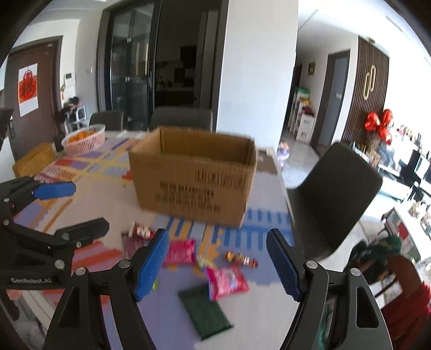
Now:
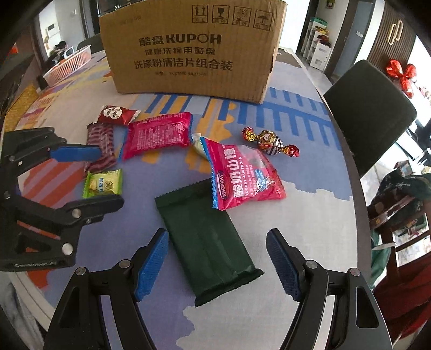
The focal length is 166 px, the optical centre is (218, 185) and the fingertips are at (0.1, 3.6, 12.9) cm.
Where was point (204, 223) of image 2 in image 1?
[205, 305]
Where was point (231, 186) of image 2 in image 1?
[217, 289]
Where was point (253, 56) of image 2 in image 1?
[234, 204]
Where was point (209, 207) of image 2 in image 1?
[207, 298]
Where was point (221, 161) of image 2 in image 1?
[213, 276]
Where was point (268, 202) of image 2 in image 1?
[238, 294]
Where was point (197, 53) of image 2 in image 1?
[198, 199]
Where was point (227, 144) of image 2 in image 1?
[216, 266]
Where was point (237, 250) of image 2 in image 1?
[222, 318]
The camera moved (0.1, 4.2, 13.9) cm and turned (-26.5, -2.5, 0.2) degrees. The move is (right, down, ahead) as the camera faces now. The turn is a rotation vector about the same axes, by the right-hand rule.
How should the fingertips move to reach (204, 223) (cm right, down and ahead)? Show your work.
Same point in image 1: (205, 305)
Lens distortion: too large to triangulate
Depth by eye ≈ 12.1 cm
Right of the camera = (x − centre x) × depth ÷ focal length = (204 − 218) × 12.1 ÷ 166 = -1.0 cm
Down from the camera = (y − centre y) × depth ÷ focal length = (223 − 185) × 12.1 ÷ 166 = 2.8 cm
From the fingertips = (right, down, depth) − fingertips = (-1.0, 2.8, 12.1) − (0.1, 3.6, 12.9) = (-1.1, -0.8, -0.8) cm
Is that point where the fingertips would close? maybe
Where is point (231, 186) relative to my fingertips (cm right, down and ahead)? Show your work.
Same point in image 1: (217, 289)
Lens distortion: too large to triangulate
Depth by eye ≈ 11.1 cm
Right of the camera = (x − centre x) × depth ÷ focal length = (231 − 218) × 11.1 ÷ 166 = 0.9 cm
Down from the camera = (y − centre y) × depth ÷ focal length = (186 − 185) × 11.1 ÷ 166 = 0.1 cm
From the fingertips = (right, down, depth) − fingertips = (0.9, 0.1, 11.1) − (0.1, 3.6, 12.9) = (0.8, -3.5, -1.8) cm
Is that point where the fingertips would close? no
